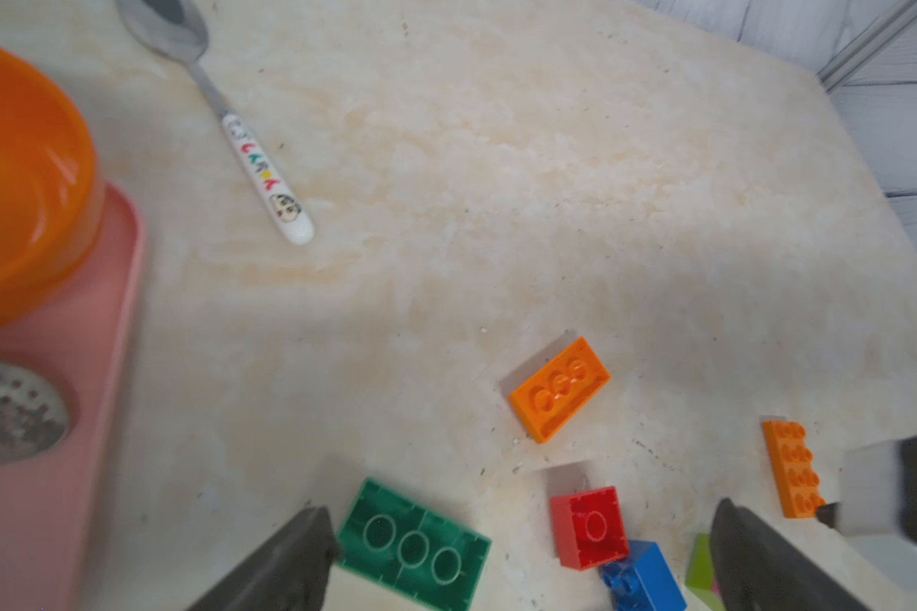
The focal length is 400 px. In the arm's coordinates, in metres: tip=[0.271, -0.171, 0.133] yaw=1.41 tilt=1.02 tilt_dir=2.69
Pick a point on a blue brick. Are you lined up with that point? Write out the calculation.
Blue brick: pixel (645, 589)
Spot straight below the gripper: (412, 521)
Gap right in the image ~ 0.113 m
Gap up in the image ~ -0.028 m
Image right, in the arm's axes = (cos(yaw), sin(yaw)) = (cos(1.41), sin(1.41)) = (0.160, 0.987)
Image up, in the arm's axes = (-sin(yaw), cos(yaw)) = (-0.987, 0.160)
Move = gap right * image right + gap up * image up = 0.113 * (0.160, 0.987) + (-0.028) * (-0.987, 0.160) = (0.046, 0.107) m
Goal = tip + move = (0.271, -0.171) + (0.046, 0.107) = (0.317, -0.064) m
Length of the move = sqrt(0.046**2 + 0.107**2) = 0.116 m
Lined up (within 0.02 m)? 0.116 >= 0.02, so no
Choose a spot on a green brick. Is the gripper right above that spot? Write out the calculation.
Green brick: pixel (432, 572)
Spot straight below the gripper: (412, 521)
Gap right in the image ~ 0.011 m
Gap up in the image ~ -0.018 m
Image right, in the arm's axes = (cos(yaw), sin(yaw)) = (cos(1.41), sin(1.41)) = (0.160, 0.987)
Image up, in the arm's axes = (-sin(yaw), cos(yaw)) = (-0.987, 0.160)
Move = gap right * image right + gap up * image up = 0.011 * (0.160, 0.987) + (-0.018) * (-0.987, 0.160) = (0.020, 0.008) m
Goal = tip + move = (0.271, -0.171) + (0.020, 0.008) = (0.291, -0.163) m
Length of the move = sqrt(0.020**2 + 0.008**2) = 0.022 m
Lined up (within 0.02 m)? 0.022 >= 0.02, so no
